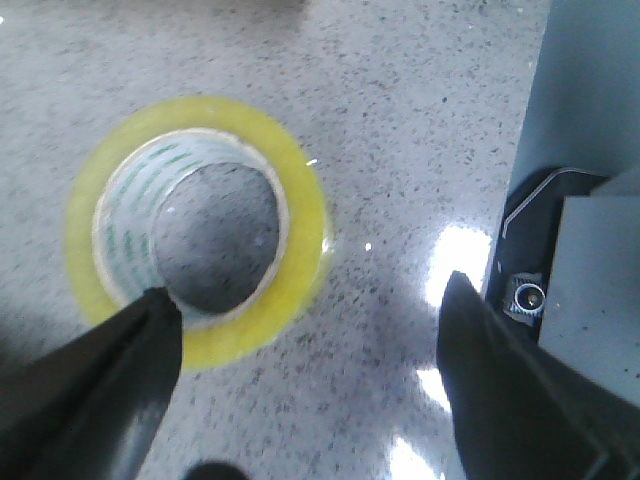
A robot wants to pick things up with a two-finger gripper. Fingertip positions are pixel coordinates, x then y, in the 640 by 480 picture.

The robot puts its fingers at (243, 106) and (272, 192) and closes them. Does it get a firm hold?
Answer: No

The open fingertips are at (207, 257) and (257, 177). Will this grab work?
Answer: No

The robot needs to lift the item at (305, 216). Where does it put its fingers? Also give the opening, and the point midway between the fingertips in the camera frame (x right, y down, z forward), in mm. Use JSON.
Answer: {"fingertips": [[231, 188], [263, 102]], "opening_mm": 44, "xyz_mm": [-35, -35, 234]}

